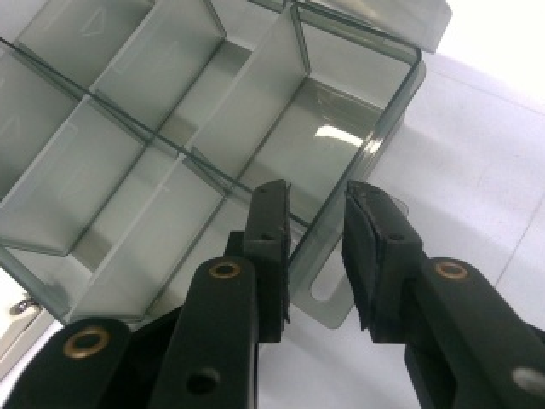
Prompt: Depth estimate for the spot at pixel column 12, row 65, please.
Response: ~156 millimetres

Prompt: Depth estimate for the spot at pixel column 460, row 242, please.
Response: ~131 millimetres

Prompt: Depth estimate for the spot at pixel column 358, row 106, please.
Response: ~154 millimetres

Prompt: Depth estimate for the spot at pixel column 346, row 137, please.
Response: ~152 millimetres

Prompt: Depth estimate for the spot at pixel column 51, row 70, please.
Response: ~146 millimetres

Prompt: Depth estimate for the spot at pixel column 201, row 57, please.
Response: ~174 millimetres

